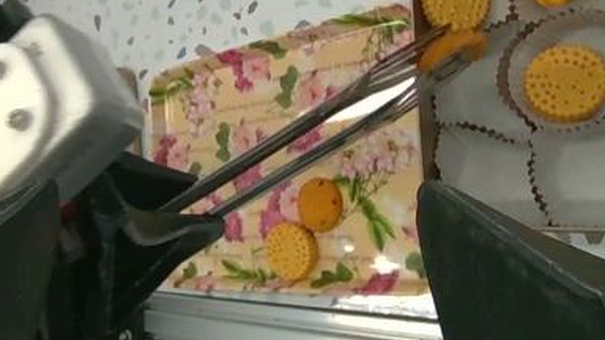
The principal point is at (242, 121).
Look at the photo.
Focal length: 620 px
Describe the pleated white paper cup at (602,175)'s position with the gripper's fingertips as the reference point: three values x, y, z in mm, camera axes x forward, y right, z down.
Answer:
(209, 212, 14)
